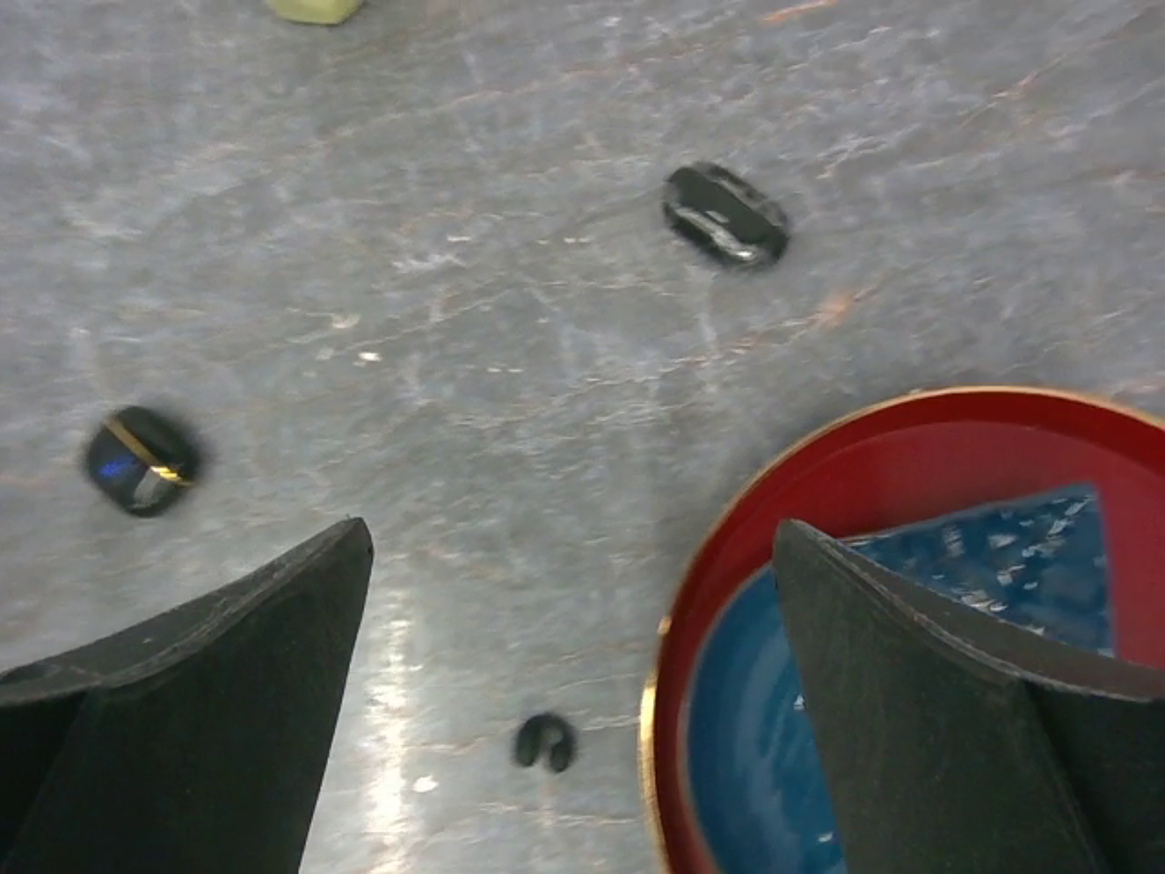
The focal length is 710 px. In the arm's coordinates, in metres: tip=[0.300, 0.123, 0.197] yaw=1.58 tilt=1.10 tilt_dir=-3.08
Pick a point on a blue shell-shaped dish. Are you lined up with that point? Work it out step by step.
Blue shell-shaped dish: pixel (1016, 559)
Spot straight below the gripper: (611, 576)
Error right in the image ≈ 0.164 m
Error up in the image ≈ 0.003 m
Image right, in the arm's axes = (cos(yaw), sin(yaw)) = (cos(1.58), sin(1.58)) = (-0.009, 1.000)
Image up, in the arm's axes = (-sin(yaw), cos(yaw)) = (-1.000, -0.009)
Move = error right × image right + error up × image up = 0.164 × (-0.009, 1.000) + 0.003 × (-1.000, -0.009) = (-0.004, 0.164) m
New position = tip + move = (0.300, 0.123) + (-0.004, 0.164) = (0.296, 0.287) m
Length of the move = √((-0.004)² + 0.164²) = 0.164 m
Lined up (within 0.02 m)? 0.164 ≥ 0.02, so no
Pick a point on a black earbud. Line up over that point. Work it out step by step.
Black earbud: pixel (543, 732)
Spot straight below the gripper: (611, 576)
Error right in the image ≈ -0.031 m
Error up in the image ≈ -0.067 m
Image right, in the arm's axes = (cos(yaw), sin(yaw)) = (cos(1.58), sin(1.58)) = (-0.009, 1.000)
Image up, in the arm's axes = (-sin(yaw), cos(yaw)) = (-1.000, -0.009)
Move = error right × image right + error up × image up = -0.031 × (-0.009, 1.000) + (-0.067) × (-1.000, -0.009) = (0.067, -0.030) m
New position = tip + move = (0.300, 0.123) + (0.067, -0.030) = (0.367, 0.093) m
Length of the move = √(0.067² + (-0.030)²) = 0.073 m
Lined up before the move (within 0.02 m)? 0.073 ≥ 0.02, so no
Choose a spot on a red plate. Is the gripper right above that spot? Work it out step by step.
Red plate: pixel (916, 456)
Spot straight below the gripper: (611, 576)
Error right in the image ≈ 0.139 m
Error up in the image ≈ 0.052 m
Image right, in the arm's axes = (cos(yaw), sin(yaw)) = (cos(1.58), sin(1.58)) = (-0.009, 1.000)
Image up, in the arm's axes = (-sin(yaw), cos(yaw)) = (-1.000, -0.009)
Move = error right × image right + error up × image up = 0.139 × (-0.009, 1.000) + 0.052 × (-1.000, -0.009) = (-0.053, 0.139) m
New position = tip + move = (0.300, 0.123) + (-0.053, 0.139) = (0.247, 0.262) m
Length of the move = √((-0.053)² + 0.139²) = 0.149 m
Lined up (within 0.02 m)? 0.149 ≥ 0.02, so no
